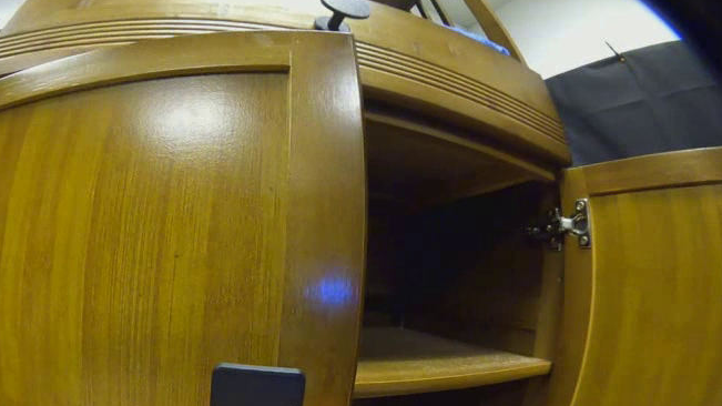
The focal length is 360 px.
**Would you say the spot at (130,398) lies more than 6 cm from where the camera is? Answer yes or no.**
Yes.

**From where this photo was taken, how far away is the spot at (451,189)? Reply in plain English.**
Its depth is about 47.7 cm.

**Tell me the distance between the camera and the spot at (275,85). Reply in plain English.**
Estimated at 15.0 cm.

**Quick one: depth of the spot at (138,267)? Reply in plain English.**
It's roughly 11.9 cm from the lens.

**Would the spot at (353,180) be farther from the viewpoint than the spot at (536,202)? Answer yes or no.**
No.

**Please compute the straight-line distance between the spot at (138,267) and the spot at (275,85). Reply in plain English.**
It's about 10.8 cm.

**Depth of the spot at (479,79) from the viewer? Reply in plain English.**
Roughly 31.8 cm.

